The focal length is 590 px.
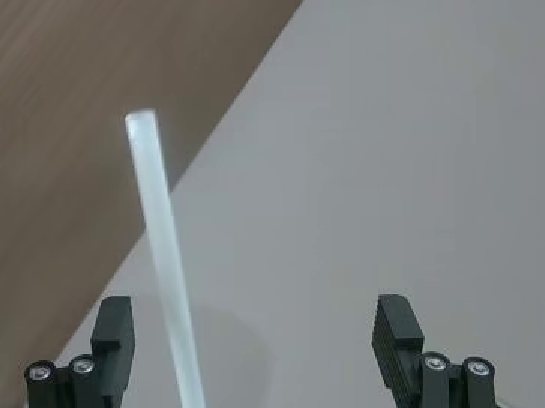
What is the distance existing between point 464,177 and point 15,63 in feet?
1.91

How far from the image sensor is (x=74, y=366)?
0.15m

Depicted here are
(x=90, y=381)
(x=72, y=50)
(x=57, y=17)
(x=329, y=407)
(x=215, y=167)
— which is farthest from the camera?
(x=215, y=167)

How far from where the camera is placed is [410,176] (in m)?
0.79

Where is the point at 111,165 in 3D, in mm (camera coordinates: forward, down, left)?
(610, -40, 169)

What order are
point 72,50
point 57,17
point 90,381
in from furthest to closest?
point 72,50
point 57,17
point 90,381

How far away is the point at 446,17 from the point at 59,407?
800mm

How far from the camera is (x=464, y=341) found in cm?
75.5

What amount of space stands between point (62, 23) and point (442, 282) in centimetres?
56.1

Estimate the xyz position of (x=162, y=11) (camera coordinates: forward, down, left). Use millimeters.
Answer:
(527, -175, 100)

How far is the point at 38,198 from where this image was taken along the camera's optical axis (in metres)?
0.52

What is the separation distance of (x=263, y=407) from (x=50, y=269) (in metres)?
0.33

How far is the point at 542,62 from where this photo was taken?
2.608ft

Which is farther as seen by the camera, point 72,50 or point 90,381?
point 72,50

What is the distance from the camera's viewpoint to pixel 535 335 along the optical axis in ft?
2.43

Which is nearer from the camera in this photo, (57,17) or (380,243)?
(57,17)

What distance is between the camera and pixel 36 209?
52.5 cm

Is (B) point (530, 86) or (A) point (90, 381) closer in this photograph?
(A) point (90, 381)

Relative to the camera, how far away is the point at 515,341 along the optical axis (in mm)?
743

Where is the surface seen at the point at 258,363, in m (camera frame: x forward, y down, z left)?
(0.769, 0.207, 0.018)

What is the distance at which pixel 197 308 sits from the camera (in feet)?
2.58

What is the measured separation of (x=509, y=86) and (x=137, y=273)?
0.56m

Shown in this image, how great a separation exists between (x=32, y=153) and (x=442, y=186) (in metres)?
0.52
